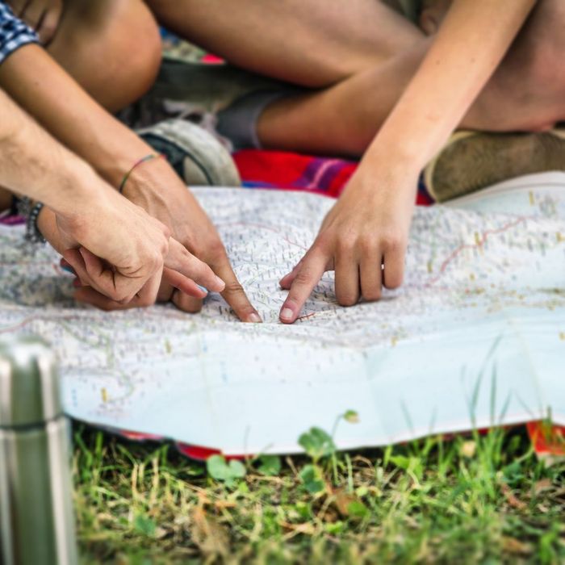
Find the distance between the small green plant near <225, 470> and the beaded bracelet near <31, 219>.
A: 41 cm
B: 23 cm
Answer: A
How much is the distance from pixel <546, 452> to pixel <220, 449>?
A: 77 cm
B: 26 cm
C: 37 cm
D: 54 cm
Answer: B
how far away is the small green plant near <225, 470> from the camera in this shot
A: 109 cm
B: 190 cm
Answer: A
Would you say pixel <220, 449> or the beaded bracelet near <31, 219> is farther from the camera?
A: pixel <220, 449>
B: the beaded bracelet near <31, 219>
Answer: B
